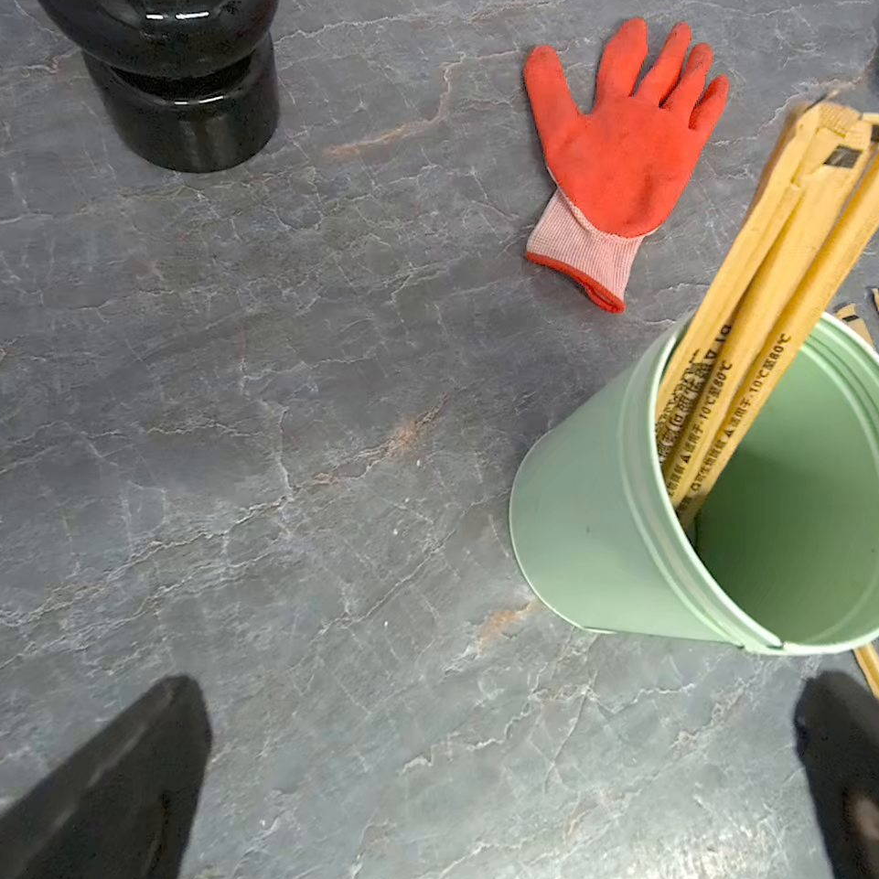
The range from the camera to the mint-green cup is 23.8 centimeters.
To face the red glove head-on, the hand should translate 8.6 centimeters right and 1.9 centimeters up.
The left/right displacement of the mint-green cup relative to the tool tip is 13.5 centimeters right.
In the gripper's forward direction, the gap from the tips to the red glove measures 35.8 centimeters.
